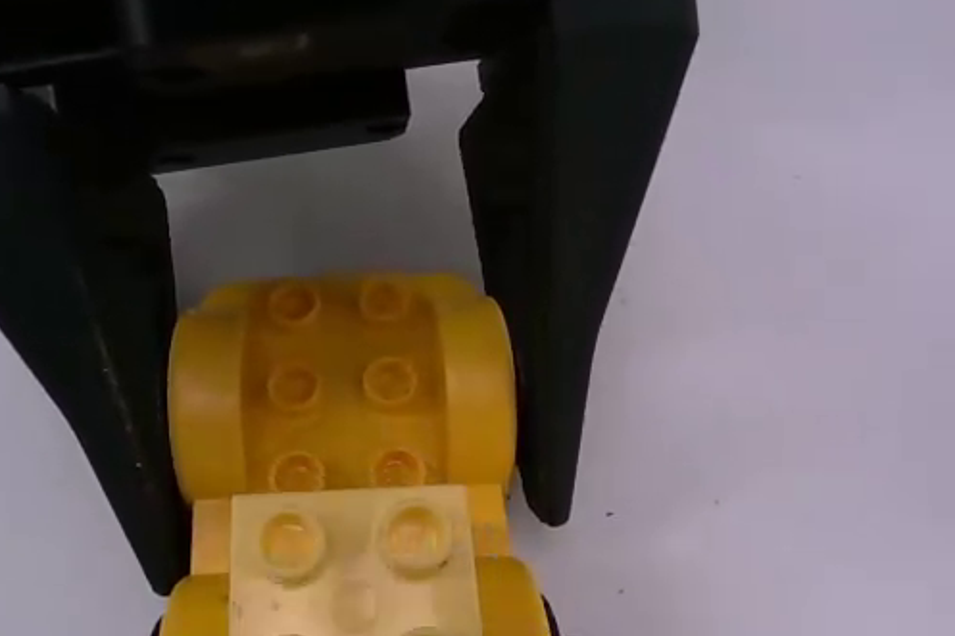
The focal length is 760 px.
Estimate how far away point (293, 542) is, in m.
0.101
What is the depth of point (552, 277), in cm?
10.4
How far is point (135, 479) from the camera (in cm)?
11.1
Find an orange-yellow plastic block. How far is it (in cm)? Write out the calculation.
Location: (318, 385)
Opposite edges: (170, 393), (512, 376)
Apparent span = sqrt((512 - 170)**2 + (393 - 376)**2) = 342 px
Actual span ~ 5.1 cm
Depth = focal length * actual span / apparent span = 760 * 5.1 / 342 = 11.3 cm
